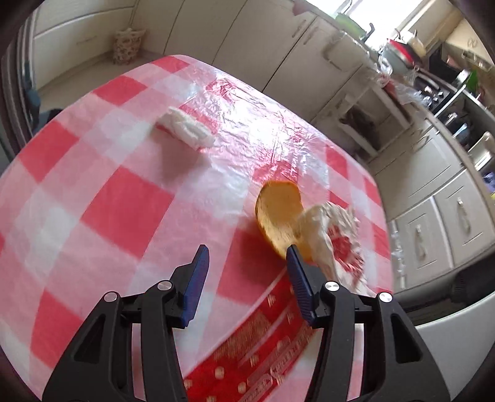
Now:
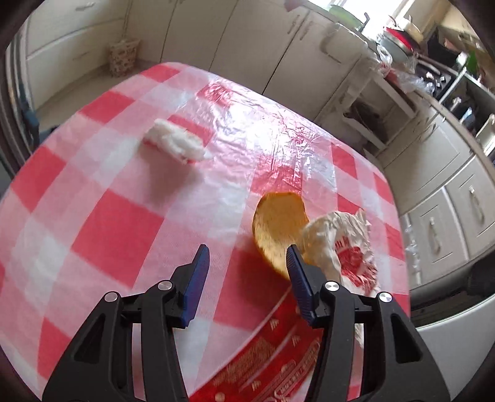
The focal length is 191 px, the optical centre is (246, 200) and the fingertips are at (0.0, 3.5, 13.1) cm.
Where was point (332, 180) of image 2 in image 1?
[325, 178]
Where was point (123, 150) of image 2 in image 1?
[136, 131]
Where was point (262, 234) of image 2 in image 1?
[263, 217]
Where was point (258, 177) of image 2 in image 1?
[259, 168]
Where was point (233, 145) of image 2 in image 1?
[237, 138]
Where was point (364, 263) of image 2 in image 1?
[352, 252]
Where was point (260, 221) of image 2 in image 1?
[262, 205]
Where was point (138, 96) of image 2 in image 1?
[150, 83]
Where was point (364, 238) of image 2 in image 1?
[353, 231]
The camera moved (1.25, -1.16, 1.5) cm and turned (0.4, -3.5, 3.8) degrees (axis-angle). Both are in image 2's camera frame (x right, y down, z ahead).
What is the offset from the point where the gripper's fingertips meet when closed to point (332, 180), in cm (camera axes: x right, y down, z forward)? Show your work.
Same point in image 1: (325, 178)
Lens distortion: small
Without the rotation = (325, 178) rotated by (-0.4, 3.5, -3.8) degrees = (337, 173)
Disparity in y = 173 - 180 = -7 px, too small to triangulate
Depth by eye ≈ 23.6 cm
Right of the camera ≈ 11.5 cm
Down from the camera ≈ -2.7 cm
Offset = (right, down, depth) - fingertips = (11.5, -2.7, 23.6) - (0.0, 3.5, 13.1) = (11.5, -6.2, 10.5) cm
Is that point where the fingertips would close? no
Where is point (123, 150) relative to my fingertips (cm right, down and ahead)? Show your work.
Same point in image 1: (136, 131)
Lens distortion: too large to triangulate
Depth by eye ≈ 14.2 cm
Right of the camera ≈ -11.1 cm
Down from the camera ≈ -4.6 cm
Offset = (right, down, depth) - fingertips = (-11.1, -4.6, 14.2) - (0.0, 3.5, 13.1) = (-11.1, -8.1, 1.1) cm
Is that point where the fingertips would close? no
